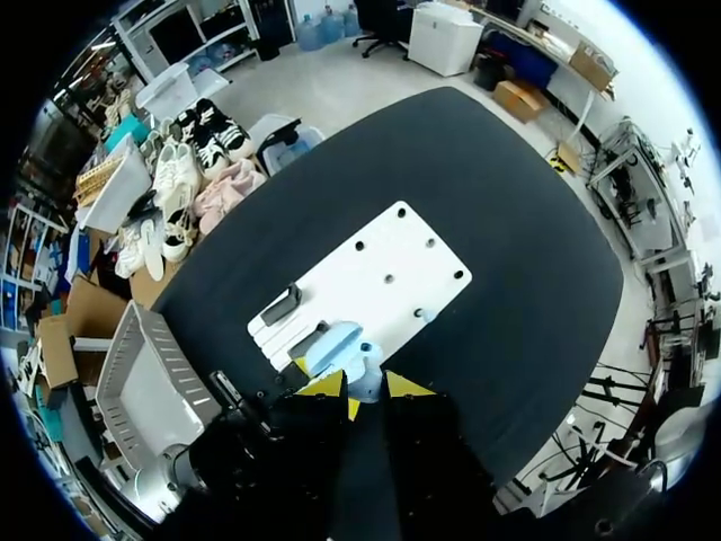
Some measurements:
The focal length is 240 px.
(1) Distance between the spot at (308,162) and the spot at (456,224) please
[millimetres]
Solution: 272
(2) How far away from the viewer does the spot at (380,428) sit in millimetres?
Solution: 292
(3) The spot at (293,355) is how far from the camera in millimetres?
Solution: 280
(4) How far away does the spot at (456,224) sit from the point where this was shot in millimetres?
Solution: 345
